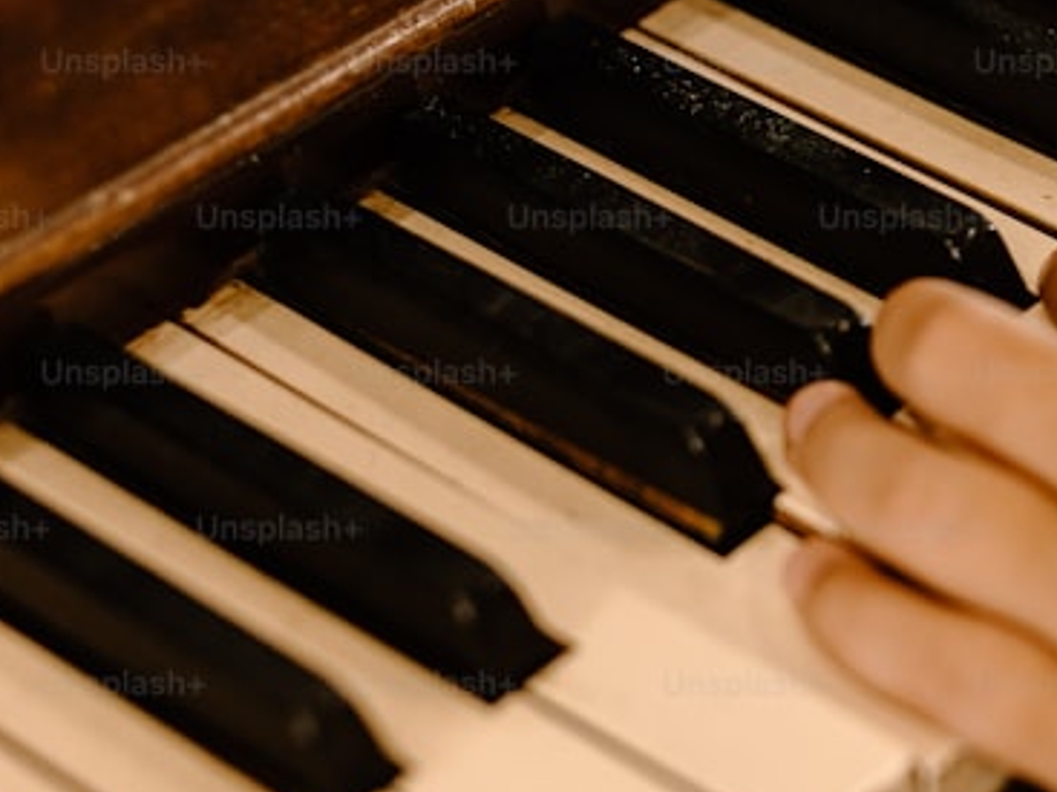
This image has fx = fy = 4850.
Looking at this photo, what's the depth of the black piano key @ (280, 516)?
0.702 metres

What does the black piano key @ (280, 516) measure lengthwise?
0.085 metres

